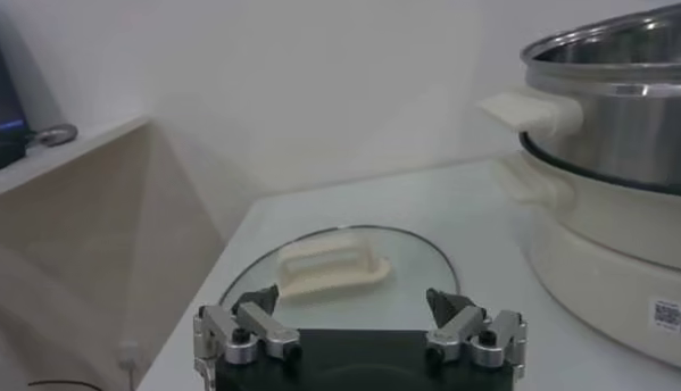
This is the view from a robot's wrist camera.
Input: Please determine how far apart pixel (106, 358) and pixel (185, 251) are. Report lengths in mm. A rough figure will do. Leave out the unit.
Output: 473
Input: I'd like the distance from the camera to pixel (106, 358). Report lengths in mm. A rough figure will do. Leave out the unit.
Output: 1001
Input: If you stretched a string from pixel (179, 190) straight to pixel (300, 269), how long would it be, in mm? A rough figure will do. Leave out the unit.
Output: 461
Input: For pixel (300, 269) and pixel (179, 190), which is farther from the camera?
Output: pixel (179, 190)
Input: how far away is pixel (184, 319) from the camera in this shot
Report lengths in mm. A rough figure will do. Leave out the unit.
Output: 443
Input: Pixel (184, 319) and pixel (108, 90): distance, in mm? A rough figure will do. Leave out the unit.
Output: 485
Input: Note to self: check how much farther pixel (185, 251) is from the camera than pixel (108, 90). Report lengths in mm. A rough figure will do. Leave out the unit.
Output: 135
